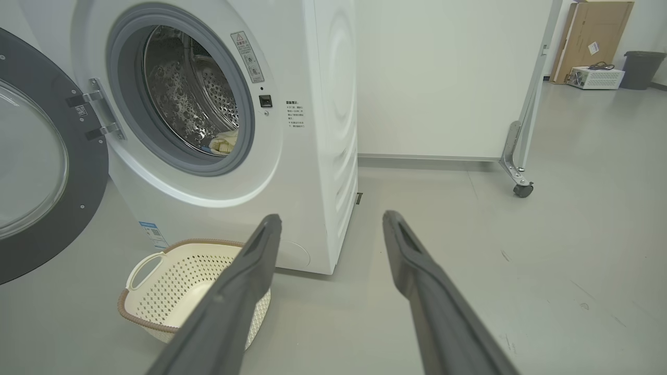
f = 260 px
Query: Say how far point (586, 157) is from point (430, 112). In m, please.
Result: 0.838 m.
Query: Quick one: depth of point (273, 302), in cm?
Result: 65.5 cm.
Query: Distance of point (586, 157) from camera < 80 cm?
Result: Nope.
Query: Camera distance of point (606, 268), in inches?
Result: 26.2 in.
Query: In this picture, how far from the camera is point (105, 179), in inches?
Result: 22.9 in.
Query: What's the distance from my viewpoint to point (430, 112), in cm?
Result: 105.2 cm.
